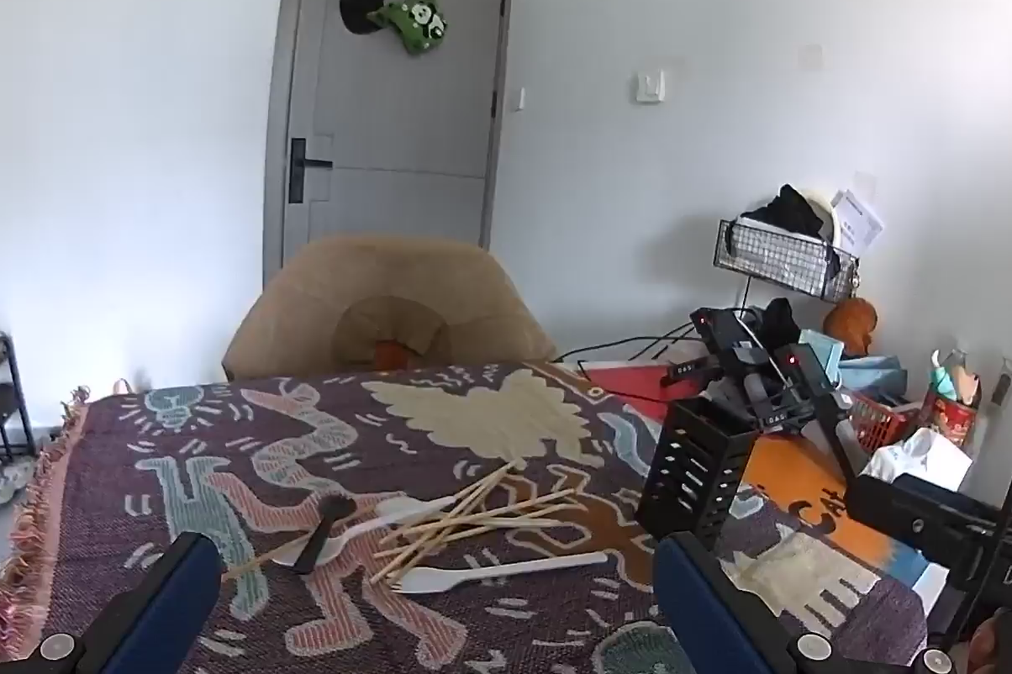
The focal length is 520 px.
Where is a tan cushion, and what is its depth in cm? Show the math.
Position in the image: (440, 298)
Opposite edges: (250, 310), (517, 294)
Span in the image = sqrt((517 - 250)**2 + (310 - 294)**2) = 267 px
True span ~ 47.3 cm
Depth = focal length * true span / span in the image = 520 * 47.3 / 267 = 92.1 cm
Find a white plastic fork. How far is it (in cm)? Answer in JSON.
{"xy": [427, 579], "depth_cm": 35.7}
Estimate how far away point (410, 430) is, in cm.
58.0
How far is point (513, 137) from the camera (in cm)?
177.0
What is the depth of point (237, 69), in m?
1.43
